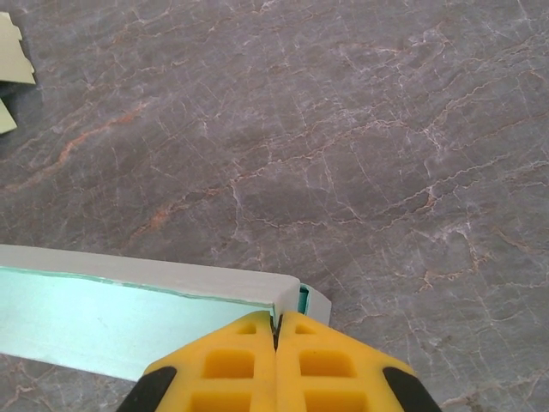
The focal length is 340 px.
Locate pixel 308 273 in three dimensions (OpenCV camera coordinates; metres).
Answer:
(0.020, 0.047, 0.224)

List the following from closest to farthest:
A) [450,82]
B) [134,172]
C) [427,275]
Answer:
[427,275], [450,82], [134,172]

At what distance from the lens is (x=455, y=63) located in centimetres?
25.2

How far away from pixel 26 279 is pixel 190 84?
0.664ft

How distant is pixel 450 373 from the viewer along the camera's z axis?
194 millimetres

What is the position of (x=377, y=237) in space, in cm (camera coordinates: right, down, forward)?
(6.6, 2.3, 22.4)

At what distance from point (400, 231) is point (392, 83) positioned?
11.5 cm

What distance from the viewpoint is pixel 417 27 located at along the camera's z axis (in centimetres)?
26.6

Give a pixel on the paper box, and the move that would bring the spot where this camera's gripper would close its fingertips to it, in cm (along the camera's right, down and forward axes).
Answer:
[129,318], offset (-5.6, 0.8, 3.2)

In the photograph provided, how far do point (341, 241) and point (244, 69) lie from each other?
0.542 feet

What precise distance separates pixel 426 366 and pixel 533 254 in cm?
9.6

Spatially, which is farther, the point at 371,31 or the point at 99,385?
the point at 371,31

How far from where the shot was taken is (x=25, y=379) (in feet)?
0.77

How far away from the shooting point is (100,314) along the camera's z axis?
12.9 centimetres

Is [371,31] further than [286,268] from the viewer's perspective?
Yes

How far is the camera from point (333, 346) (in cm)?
7.1

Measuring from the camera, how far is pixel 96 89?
30.3 cm

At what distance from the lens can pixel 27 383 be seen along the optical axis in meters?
0.23
